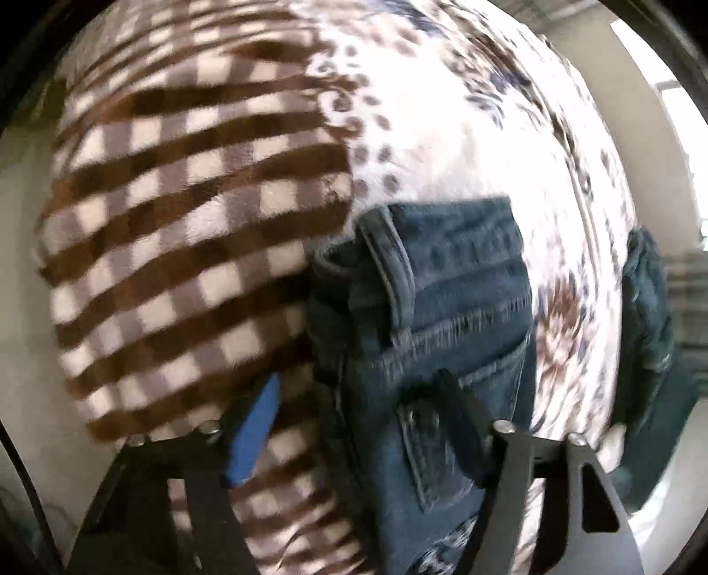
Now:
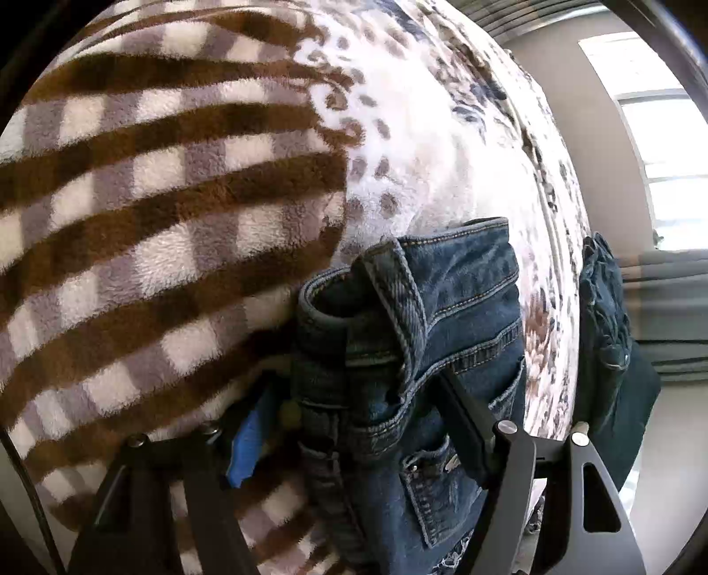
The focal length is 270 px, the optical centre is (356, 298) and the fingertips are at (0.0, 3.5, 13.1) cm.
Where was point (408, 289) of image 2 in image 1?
[393, 242]
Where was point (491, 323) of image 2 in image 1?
[494, 291]
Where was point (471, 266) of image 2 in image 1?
[468, 233]
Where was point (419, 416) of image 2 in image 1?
[416, 369]
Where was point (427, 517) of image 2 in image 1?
[423, 474]
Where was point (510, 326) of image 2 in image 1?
[516, 297]
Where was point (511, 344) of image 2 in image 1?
[517, 314]
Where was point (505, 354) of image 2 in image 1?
[511, 323]
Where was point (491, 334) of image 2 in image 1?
[495, 300]
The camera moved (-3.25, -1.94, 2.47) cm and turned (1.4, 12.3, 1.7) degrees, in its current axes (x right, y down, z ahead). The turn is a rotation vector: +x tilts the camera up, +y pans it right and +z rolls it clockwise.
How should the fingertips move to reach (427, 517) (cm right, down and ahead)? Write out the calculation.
Same point in image 1: (423, 474)
Lens distortion: too large to triangulate
Depth: about 11.2 cm
Right of the camera: about 4.1 cm
Down from the camera: about 12.4 cm
Offset = (right, down, depth) - fingertips = (4.1, 12.4, 11.2) - (0.0, 3.5, 13.1) = (4.1, 8.9, -1.9) cm
Would closing now pinch that exact spot? no
